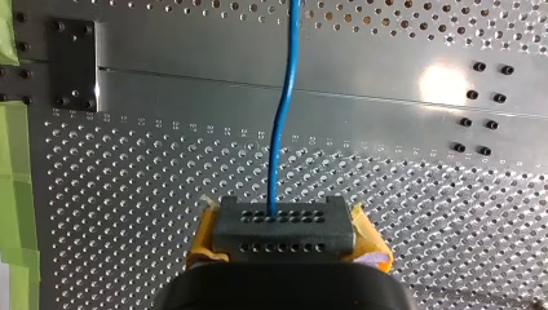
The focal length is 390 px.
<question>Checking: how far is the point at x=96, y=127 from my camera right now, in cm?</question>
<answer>Approx. 45.7 cm.</answer>
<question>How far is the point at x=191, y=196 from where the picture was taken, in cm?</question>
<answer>Approx. 48.0 cm.</answer>
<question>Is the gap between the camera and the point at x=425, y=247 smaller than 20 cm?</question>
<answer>No.</answer>
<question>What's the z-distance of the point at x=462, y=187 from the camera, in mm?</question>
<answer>Approx. 461 mm.</answer>
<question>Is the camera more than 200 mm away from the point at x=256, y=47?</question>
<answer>Yes.</answer>
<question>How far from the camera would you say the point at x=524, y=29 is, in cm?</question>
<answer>Approx. 40.8 cm.</answer>
